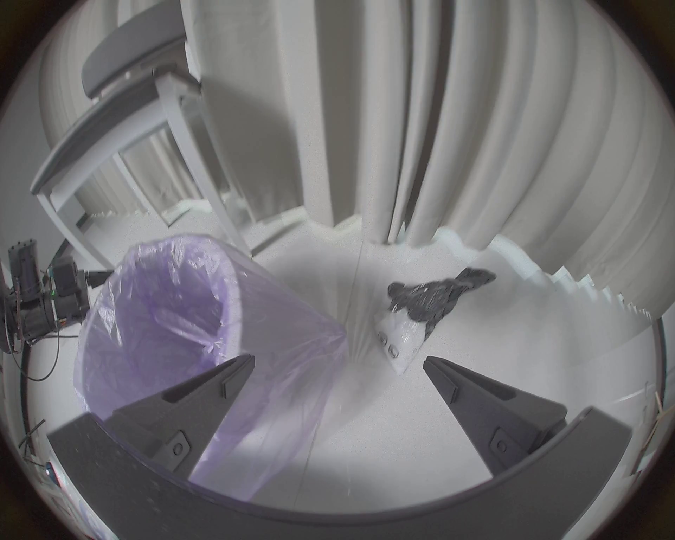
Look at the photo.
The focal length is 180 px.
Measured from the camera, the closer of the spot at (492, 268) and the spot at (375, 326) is the spot at (375, 326).
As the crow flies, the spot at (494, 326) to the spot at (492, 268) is 0.17 m.
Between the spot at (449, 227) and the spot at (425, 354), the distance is 0.34 m.
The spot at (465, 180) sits 0.33 m from the camera.
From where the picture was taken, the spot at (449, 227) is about 0.45 m away.
